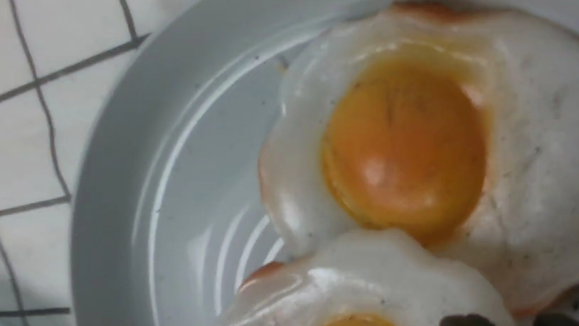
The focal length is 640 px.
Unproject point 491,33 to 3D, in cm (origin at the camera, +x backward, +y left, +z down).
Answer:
(-12.4, -3.7, -2.4)

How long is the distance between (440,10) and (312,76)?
0.102 ft

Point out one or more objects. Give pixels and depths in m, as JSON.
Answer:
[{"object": "grey plate", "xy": [125, 227], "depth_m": 0.190}]

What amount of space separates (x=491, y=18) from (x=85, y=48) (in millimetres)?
122

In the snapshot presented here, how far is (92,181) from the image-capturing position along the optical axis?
0.18 metres

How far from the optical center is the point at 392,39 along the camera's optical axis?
13.5 cm

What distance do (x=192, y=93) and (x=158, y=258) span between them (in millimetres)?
54

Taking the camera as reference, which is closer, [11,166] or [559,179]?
[559,179]

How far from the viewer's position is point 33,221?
0.23 m

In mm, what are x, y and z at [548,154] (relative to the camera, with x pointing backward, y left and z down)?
(-120, -47, -1)

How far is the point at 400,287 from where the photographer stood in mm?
125

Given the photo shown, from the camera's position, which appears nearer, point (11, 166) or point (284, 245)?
point (284, 245)

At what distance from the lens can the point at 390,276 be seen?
4.98 inches

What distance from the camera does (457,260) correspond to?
129 millimetres

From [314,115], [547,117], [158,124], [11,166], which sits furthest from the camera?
[11,166]

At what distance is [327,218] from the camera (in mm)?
145

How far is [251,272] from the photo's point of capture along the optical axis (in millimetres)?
171

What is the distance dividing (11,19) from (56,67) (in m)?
0.03
